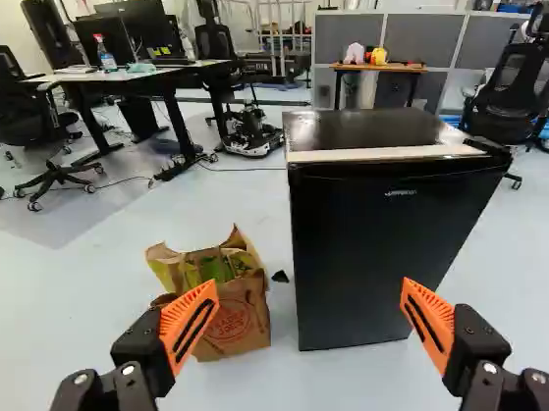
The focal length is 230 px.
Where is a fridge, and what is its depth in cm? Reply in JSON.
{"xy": [397, 253], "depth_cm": 61.4}
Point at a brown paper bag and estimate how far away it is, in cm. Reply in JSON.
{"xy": [233, 308], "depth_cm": 84.6}
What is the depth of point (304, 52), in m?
4.98
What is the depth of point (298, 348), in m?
0.95
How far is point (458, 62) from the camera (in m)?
2.58
